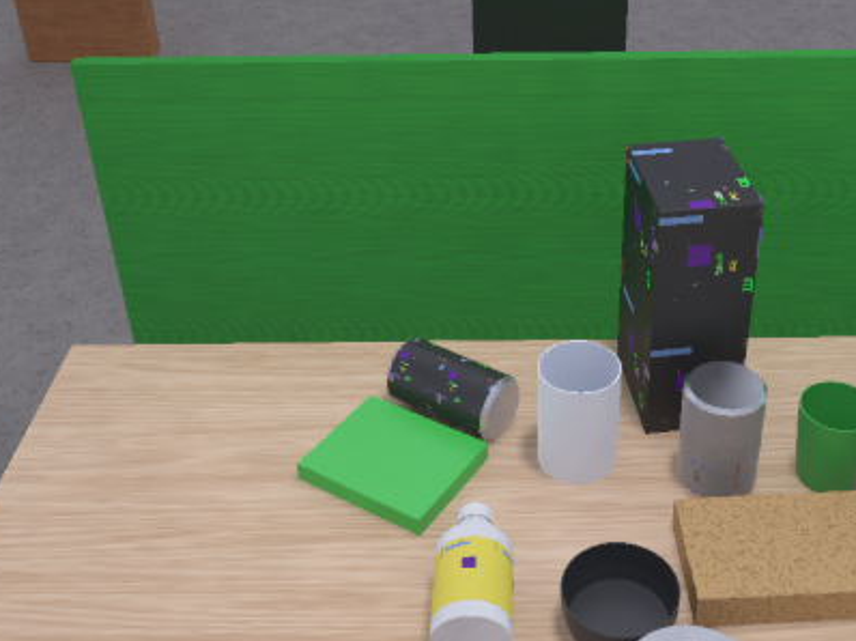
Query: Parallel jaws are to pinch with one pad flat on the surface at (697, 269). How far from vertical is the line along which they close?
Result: 90 degrees
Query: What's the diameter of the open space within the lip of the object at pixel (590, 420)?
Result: 2.9 inches
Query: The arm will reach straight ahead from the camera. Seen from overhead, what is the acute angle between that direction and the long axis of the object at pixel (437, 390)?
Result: 50 degrees
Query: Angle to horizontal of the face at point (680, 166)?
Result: 0 degrees
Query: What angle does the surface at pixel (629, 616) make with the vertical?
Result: 90 degrees
